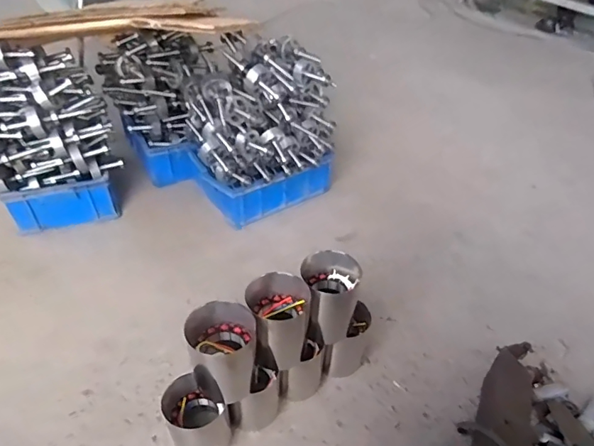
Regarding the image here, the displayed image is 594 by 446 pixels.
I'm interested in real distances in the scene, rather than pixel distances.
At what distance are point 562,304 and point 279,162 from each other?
925 mm

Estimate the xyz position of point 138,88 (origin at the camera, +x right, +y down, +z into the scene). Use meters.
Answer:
(-0.503, -0.414, 1.589)

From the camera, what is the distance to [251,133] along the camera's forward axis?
1.350 meters

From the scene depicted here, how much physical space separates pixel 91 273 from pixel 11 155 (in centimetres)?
36.1

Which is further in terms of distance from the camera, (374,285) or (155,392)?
(374,285)

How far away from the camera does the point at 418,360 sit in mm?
1105

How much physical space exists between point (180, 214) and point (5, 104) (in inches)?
20.33

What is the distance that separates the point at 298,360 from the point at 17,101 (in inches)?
37.81

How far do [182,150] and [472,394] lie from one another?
111.9 cm

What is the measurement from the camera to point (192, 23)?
113.2 centimetres

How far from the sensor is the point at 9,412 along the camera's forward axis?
3.139 feet

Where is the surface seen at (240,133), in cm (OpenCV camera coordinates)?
(-15.1, -23.2, 132.1)

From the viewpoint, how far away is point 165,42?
1.527 m

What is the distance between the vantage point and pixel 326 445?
92.2 cm

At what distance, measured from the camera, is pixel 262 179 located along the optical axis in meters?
1.428

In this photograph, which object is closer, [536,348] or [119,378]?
[119,378]

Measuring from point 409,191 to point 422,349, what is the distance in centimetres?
67.8

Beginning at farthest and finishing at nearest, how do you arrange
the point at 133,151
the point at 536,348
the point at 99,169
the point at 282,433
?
1. the point at 133,151
2. the point at 99,169
3. the point at 536,348
4. the point at 282,433

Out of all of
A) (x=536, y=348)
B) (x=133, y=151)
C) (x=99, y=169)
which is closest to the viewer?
(x=536, y=348)

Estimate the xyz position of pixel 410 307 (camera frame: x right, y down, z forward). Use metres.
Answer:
(0.312, 0.233, 1.233)

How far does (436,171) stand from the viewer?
1676 mm

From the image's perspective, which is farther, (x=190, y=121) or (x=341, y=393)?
(x=190, y=121)

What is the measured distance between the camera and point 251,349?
2.624 ft
